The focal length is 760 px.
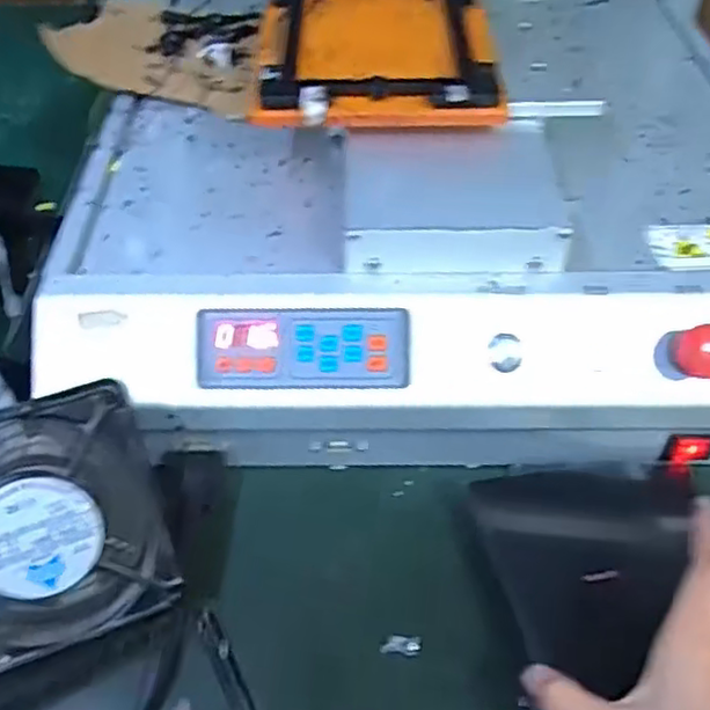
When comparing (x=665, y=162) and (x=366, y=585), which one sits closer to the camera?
(x=366, y=585)

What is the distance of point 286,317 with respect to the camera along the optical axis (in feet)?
1.35

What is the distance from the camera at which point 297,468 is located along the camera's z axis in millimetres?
477

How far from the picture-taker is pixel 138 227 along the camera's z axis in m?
0.45

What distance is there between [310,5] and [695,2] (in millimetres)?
354

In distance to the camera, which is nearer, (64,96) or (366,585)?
(366,585)

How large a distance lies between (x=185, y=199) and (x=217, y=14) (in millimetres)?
242

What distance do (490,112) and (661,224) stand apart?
4.74 inches

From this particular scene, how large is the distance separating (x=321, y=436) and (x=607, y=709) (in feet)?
0.71

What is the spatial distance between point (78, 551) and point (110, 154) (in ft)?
0.88

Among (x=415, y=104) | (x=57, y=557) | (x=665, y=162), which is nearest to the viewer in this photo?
(x=57, y=557)

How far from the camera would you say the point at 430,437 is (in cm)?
46.6

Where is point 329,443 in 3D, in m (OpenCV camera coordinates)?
(-0.016, 0.054, 0.462)

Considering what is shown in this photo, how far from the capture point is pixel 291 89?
445 millimetres

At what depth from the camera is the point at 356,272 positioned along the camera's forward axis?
1.379 feet

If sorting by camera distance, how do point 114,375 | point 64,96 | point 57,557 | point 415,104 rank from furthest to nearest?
point 64,96 > point 415,104 > point 114,375 > point 57,557

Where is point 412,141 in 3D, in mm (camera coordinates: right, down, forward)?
(34, -126, 448)

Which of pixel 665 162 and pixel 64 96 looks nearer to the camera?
pixel 665 162

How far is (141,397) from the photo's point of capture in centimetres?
40.7

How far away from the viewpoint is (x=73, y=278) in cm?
41.6

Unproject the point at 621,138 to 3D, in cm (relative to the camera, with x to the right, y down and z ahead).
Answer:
(17.8, -14.5, 51.2)

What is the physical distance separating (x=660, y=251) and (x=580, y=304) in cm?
6.4

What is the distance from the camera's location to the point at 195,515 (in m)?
0.43
